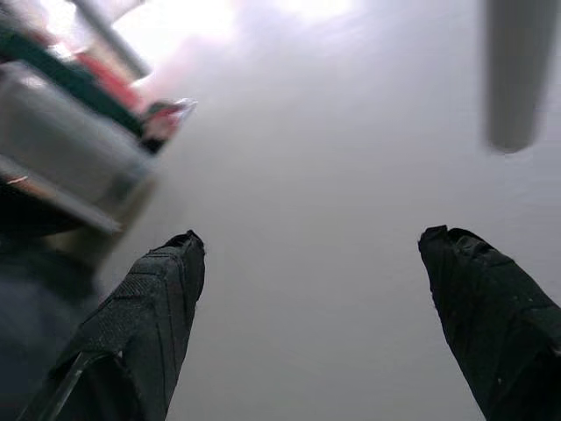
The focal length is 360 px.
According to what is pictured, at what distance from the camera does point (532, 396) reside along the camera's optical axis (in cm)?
6.3

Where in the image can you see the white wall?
(324, 140)

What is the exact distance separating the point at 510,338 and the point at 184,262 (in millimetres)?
73

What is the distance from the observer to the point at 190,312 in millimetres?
95

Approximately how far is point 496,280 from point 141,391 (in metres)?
0.07

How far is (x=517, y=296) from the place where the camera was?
0.07 m

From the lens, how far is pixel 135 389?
2.49 inches

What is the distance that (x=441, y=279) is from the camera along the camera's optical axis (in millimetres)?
94

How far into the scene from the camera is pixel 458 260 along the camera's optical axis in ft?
0.28

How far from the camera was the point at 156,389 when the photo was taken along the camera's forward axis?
2.78 inches

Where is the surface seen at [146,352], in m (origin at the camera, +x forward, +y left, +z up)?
(0.067, 0.025, -0.028)

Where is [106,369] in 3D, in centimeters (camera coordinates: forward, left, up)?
(5.8, 2.9, -2.7)

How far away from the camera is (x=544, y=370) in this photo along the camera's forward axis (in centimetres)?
6.1
